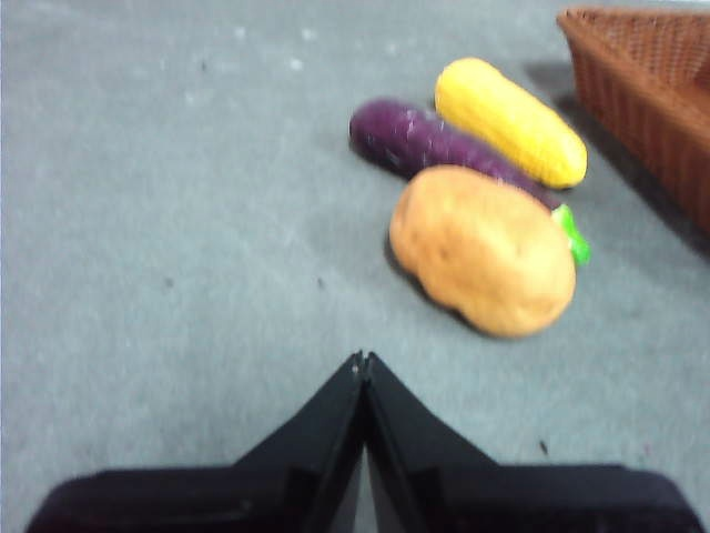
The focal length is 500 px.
Which side of centre would the potato appear on in a copy of this photo wrongly mirrored left-to-right once, left or right? left
Should a person facing the camera turn right to look at the potato? no
